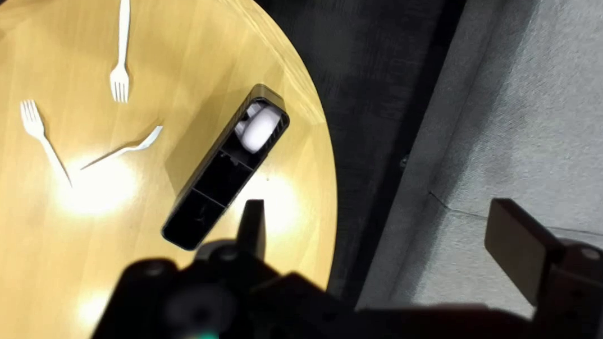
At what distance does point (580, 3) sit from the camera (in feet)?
2.587

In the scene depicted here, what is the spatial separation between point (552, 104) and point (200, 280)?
948mm

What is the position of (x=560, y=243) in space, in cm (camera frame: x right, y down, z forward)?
(7.9, 2.3, 12.7)

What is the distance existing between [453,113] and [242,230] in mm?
984

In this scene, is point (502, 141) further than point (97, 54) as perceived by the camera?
Yes

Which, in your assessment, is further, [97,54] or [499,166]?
[499,166]

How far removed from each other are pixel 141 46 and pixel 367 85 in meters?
0.804

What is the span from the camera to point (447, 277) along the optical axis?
102.6 cm

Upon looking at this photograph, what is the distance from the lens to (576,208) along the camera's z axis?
992 millimetres

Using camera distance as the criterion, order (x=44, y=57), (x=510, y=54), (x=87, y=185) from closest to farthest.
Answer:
(x=44, y=57), (x=87, y=185), (x=510, y=54)

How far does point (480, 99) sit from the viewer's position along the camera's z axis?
0.926 m

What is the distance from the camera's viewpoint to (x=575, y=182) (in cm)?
95.6

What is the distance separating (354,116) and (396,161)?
219 millimetres

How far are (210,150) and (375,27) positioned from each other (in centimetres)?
75.8

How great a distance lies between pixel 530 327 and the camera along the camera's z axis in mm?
80

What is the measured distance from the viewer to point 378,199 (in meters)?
1.438

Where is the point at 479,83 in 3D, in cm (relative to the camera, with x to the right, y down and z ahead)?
(40.3, -19.5, 93.6)

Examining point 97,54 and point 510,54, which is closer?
point 97,54

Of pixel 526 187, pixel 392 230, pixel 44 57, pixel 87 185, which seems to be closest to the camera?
pixel 44 57

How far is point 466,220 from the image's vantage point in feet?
3.213

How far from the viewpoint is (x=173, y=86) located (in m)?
0.643

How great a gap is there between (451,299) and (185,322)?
106.1 centimetres

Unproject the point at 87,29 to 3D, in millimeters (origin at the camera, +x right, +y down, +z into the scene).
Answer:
(-306, -201, 587)
